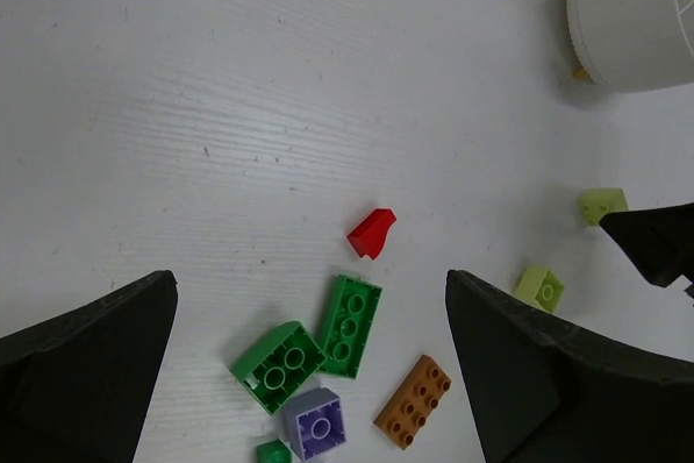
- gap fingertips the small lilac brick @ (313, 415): 162 mm
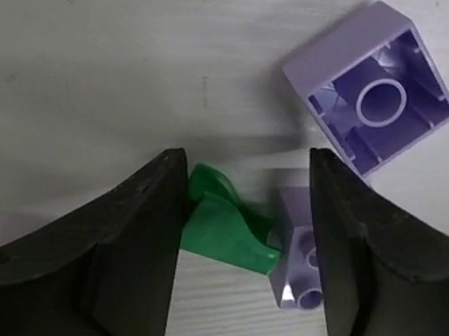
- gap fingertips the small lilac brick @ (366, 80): 43 mm
